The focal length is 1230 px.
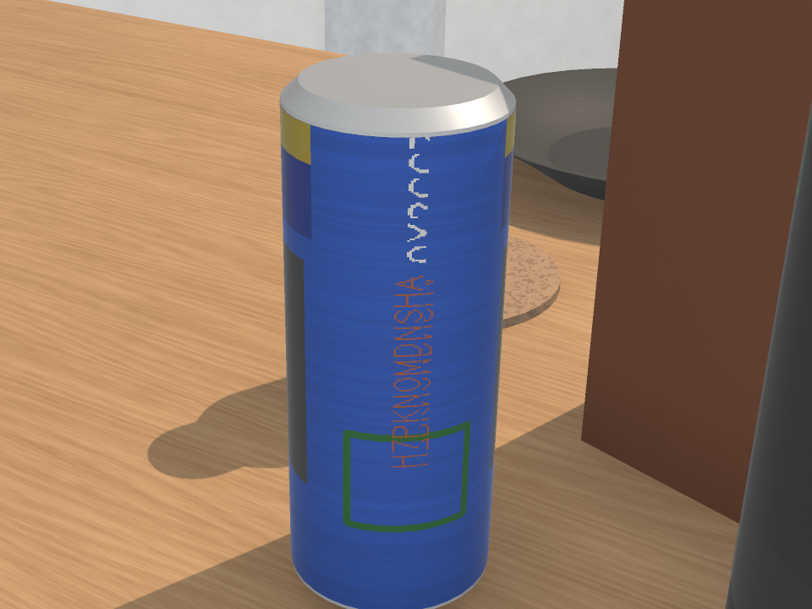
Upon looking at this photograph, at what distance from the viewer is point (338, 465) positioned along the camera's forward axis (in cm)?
29.1

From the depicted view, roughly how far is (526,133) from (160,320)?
0.258 m

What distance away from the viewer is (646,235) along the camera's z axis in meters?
0.347

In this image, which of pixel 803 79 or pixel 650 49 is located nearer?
pixel 803 79

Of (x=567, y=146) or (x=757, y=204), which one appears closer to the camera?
(x=757, y=204)

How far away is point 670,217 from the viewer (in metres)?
0.339

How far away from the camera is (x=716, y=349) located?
0.340 metres

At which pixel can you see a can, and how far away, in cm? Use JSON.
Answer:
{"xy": [393, 322], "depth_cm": 27.1}

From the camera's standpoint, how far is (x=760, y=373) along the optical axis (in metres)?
0.331

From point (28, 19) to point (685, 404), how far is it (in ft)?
2.236

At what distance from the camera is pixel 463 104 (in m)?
0.258

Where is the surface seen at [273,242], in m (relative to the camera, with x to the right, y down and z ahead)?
(-0.057, -0.027, 0.529)

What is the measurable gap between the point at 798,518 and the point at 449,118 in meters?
0.105

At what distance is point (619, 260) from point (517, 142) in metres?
0.275

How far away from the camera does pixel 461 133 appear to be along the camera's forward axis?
0.256 meters

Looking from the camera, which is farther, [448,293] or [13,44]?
[13,44]

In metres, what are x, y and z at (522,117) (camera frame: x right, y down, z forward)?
(0.062, -0.100, 0.653)

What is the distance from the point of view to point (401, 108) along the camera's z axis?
0.833 ft
